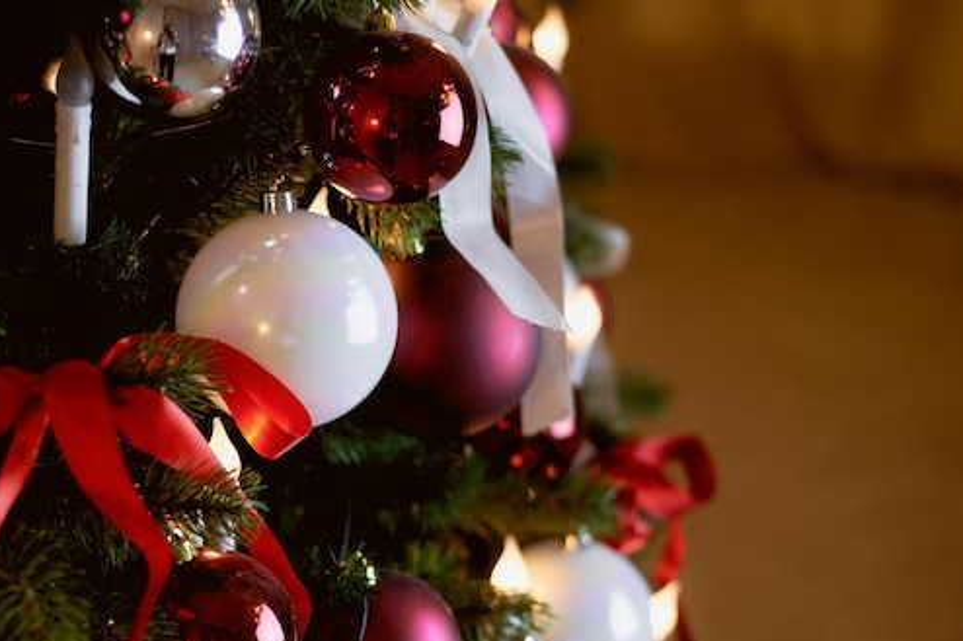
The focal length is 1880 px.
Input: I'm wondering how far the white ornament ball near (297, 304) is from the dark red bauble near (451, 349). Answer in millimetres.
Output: 103
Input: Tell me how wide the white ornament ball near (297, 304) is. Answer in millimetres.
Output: 84
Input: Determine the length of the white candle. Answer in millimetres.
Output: 80
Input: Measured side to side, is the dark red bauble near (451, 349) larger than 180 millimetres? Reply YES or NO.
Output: NO.
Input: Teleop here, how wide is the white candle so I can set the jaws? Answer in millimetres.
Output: 12
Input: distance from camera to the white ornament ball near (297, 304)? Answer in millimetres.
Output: 715
